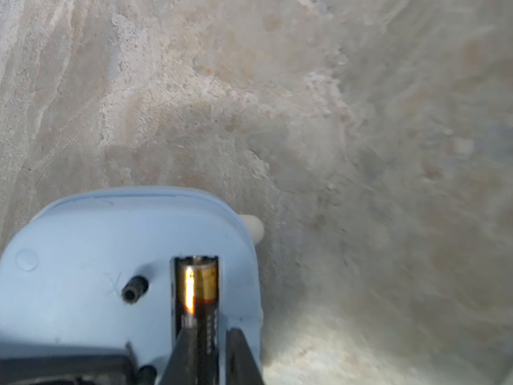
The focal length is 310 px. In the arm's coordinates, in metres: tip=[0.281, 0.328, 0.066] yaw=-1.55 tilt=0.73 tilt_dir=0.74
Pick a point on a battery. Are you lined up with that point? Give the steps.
Battery: pixel (206, 324)
Going straight down, the gripper lands at: (251, 319)
Offset right in the picture ≈ -0.010 m
Offset up in the picture ≈ 0.001 m
Picture right, in the arm's axes = (cos(yaw), sin(yaw)) = (cos(-1.55), sin(-1.55)) = (0.021, -1.000)
Picture up, in the arm's axes = (-sin(yaw), cos(yaw)) = (1.000, 0.021)
Move = offset right * picture right + offset up * picture up = -0.010 * (0.021, -1.000) + 0.001 * (1.000, 0.021) = (0.001, 0.010) m
New position = tip + move = (0.281, 0.328) + (0.001, 0.010) = (0.282, 0.338) m
Length of the move = sqrt(0.001^2 + 0.010^2) = 0.010 m
Lined up (within 0.02 m)? 0.010 < 0.02, so yes
